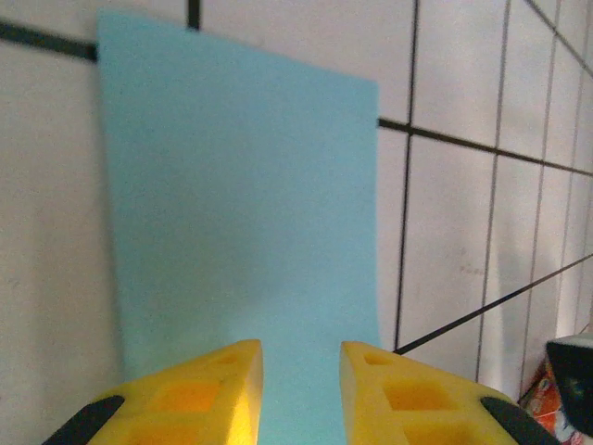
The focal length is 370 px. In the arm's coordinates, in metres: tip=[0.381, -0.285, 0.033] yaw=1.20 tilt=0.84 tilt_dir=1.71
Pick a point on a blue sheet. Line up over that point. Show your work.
Blue sheet: pixel (242, 148)
Going straight down, the gripper lands at: (249, 334)
Offset right in the picture ≈ -0.003 m
Offset up in the picture ≈ 0.054 m
Picture right, in the arm's axes = (cos(yaw), sin(yaw)) = (cos(1.20), sin(1.20)) = (0.362, 0.932)
Picture up, in the arm's axes = (-sin(yaw), cos(yaw)) = (-0.932, 0.362)
Move = offset right × picture right + offset up × picture up = -0.003 × (0.362, 0.932) + 0.054 × (-0.932, 0.362) = (-0.051, 0.017) m
Target = tip + move = (0.381, -0.285) + (-0.051, 0.017) = (0.330, -0.268) m
Length of the move = √((-0.051)² + 0.017²) = 0.054 m
Lined up already (within 0.02 m)? 0.054 ≥ 0.02, so no
